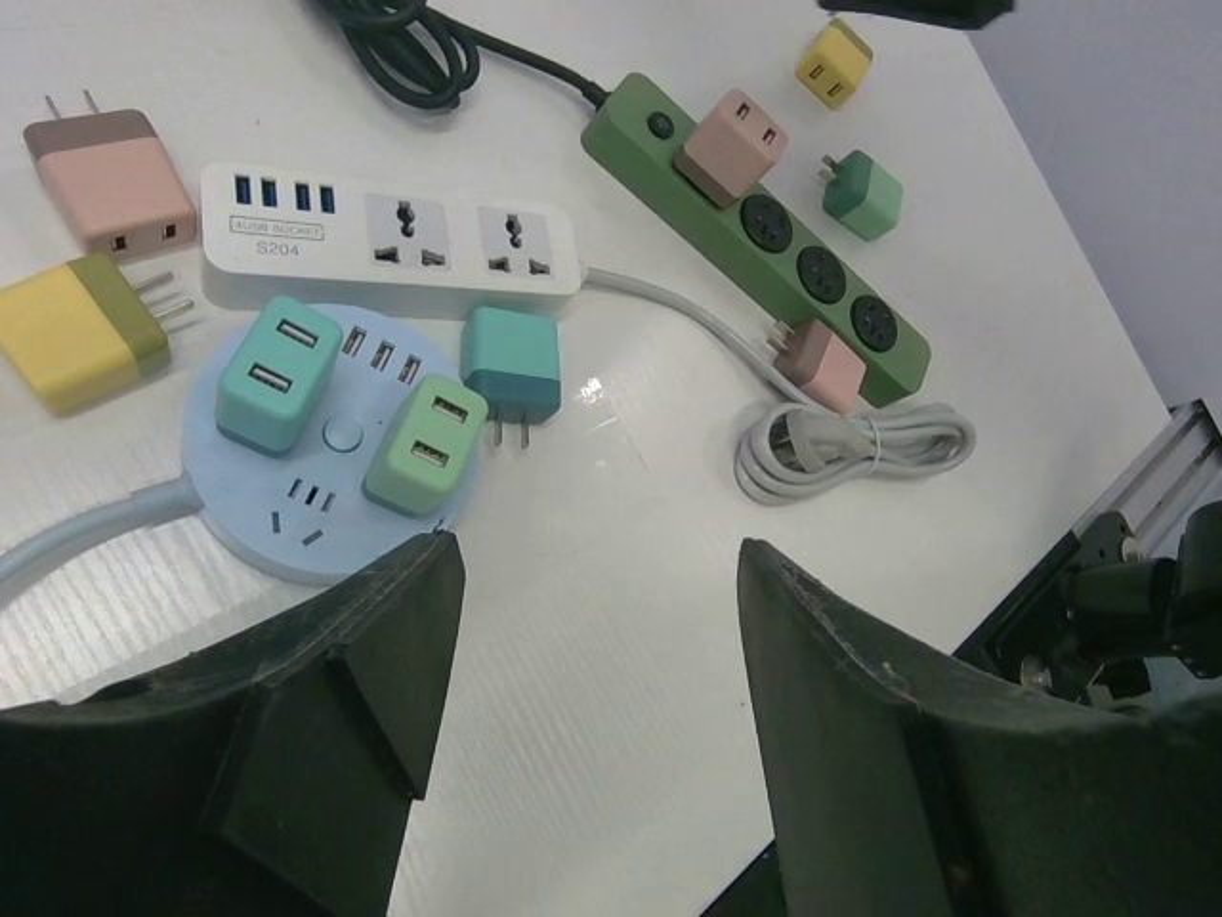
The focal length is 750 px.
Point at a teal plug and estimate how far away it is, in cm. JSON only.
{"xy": [273, 381], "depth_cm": 23.3}
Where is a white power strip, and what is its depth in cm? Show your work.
Location: (308, 237)
Edge pixels: (202, 233), (578, 253)
Size in pixels = sqrt((578 - 202)^2 + (253 - 233)^2) = 377 px
Actual size: about 15.6 cm
Depth = focal length * actual size / size in pixels = 750 * 15.6 / 377 = 31.0 cm
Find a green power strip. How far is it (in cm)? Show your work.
Location: (753, 239)
Edge pixels: (606, 104), (912, 392)
Size in pixels = sqrt((912 - 606)^2 + (392 - 104)^2) = 420 px
Actual size: about 24.1 cm
Depth = focal length * actual size / size in pixels = 750 * 24.1 / 420 = 43.0 cm
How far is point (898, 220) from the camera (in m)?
0.495
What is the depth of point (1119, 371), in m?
0.627
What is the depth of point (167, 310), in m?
0.280
